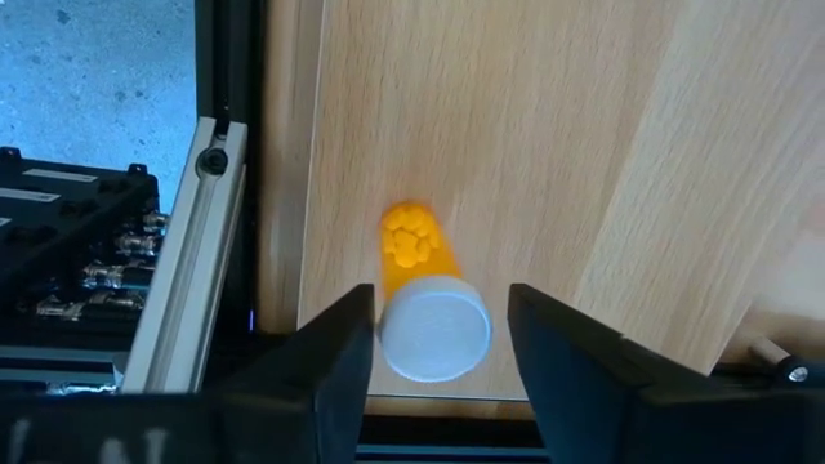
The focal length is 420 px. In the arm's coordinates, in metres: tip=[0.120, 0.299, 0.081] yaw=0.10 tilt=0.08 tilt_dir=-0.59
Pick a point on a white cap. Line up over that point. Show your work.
White cap: at (436, 330)
Going straight down, the gripper lands at: (450, 299)
Offset right in the picture ≈ -0.005 m
Offset up in the picture ≈ 0.000 m
Picture right, in the arm's axes = (cos(yaw), sin(yaw)) = (cos(0.10), sin(0.10)) = (0.995, 0.100)
Picture up, in the arm's axes = (-sin(yaw), cos(yaw)) = (-0.100, 0.995)
Move = offset right × picture right + offset up × picture up = -0.005 × (0.995, 0.100) + 0.000 × (-0.100, 0.995) = (-0.005, -0.001) m
New position = tip + move = (0.120, 0.299) + (-0.005, -0.001) = (0.115, 0.298) m
Length of the move = √((-0.005)² + (-0.001)²) = 0.005 m
Lined up already (within 0.02 m)? 0.005 < 0.02, so yes
